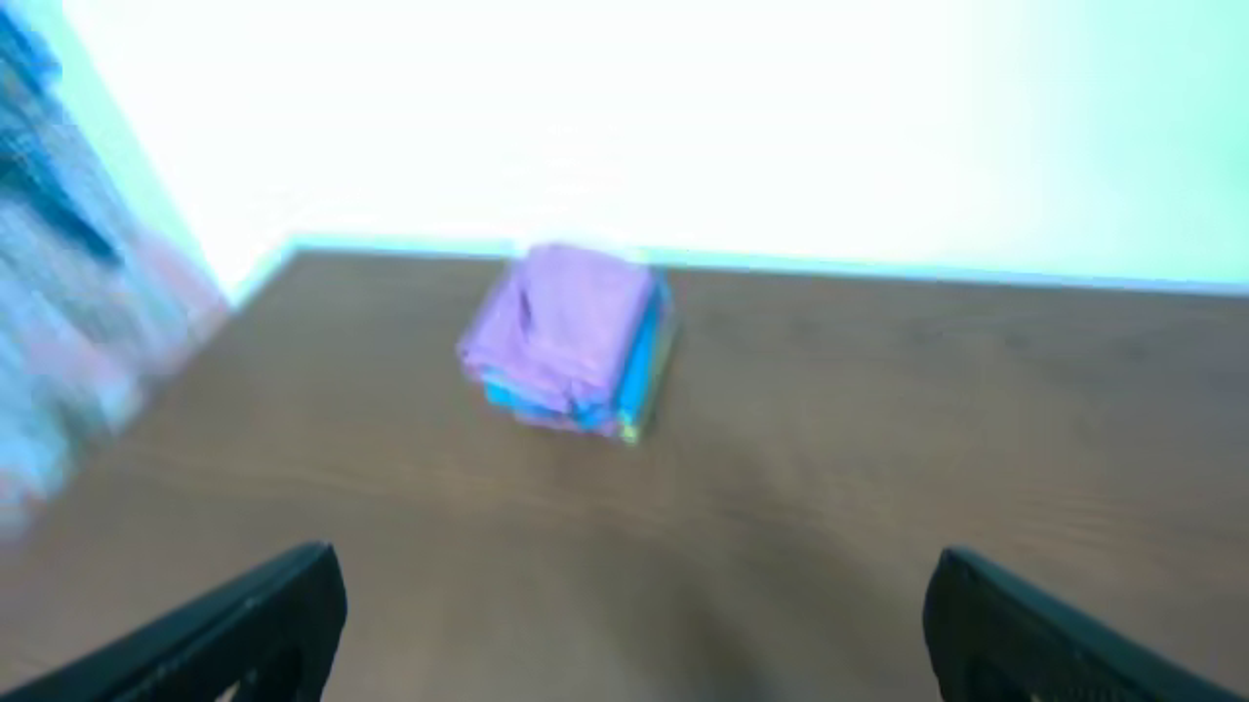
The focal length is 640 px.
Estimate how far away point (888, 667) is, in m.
0.384
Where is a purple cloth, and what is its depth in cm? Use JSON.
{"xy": [549, 340], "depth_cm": 46.6}
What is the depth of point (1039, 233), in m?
0.663
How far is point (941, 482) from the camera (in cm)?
48.4
